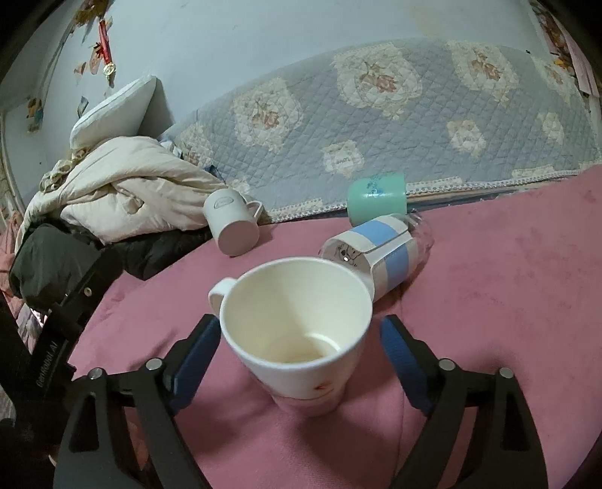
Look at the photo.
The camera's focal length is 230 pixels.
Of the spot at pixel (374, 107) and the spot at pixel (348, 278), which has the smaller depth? The spot at pixel (348, 278), I think.
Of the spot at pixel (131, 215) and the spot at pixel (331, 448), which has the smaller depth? The spot at pixel (331, 448), I think.
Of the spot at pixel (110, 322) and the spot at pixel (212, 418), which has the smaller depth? The spot at pixel (212, 418), I think.
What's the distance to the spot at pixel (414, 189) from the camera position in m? Close to 0.394 meters.
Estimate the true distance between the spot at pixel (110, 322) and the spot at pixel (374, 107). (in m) Somewhere around 0.680 meters.
